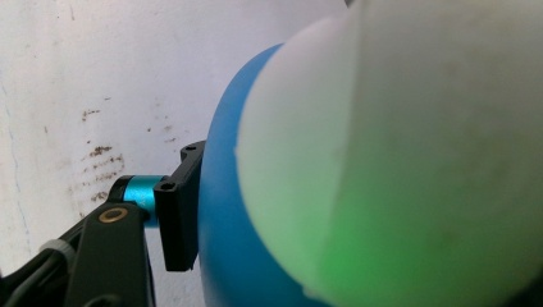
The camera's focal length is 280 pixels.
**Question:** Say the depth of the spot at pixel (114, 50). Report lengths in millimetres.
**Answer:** ~236 mm.

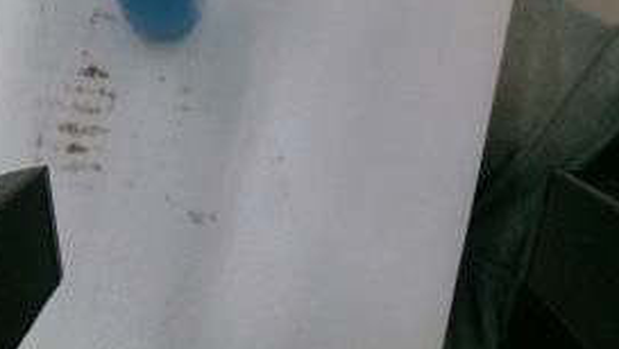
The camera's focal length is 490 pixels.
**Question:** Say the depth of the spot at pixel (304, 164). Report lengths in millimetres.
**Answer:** ~295 mm.

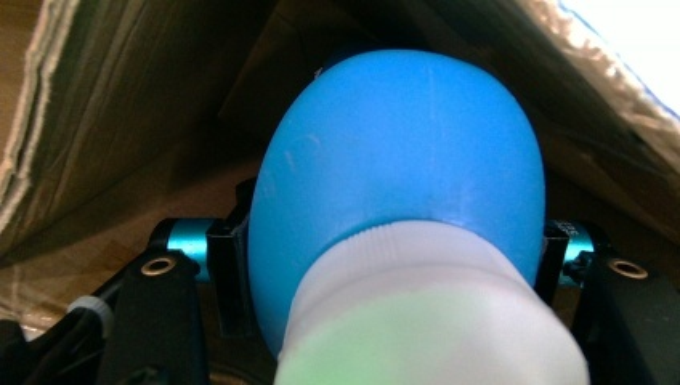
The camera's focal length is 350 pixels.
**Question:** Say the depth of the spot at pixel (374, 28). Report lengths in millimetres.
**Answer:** ~191 mm.

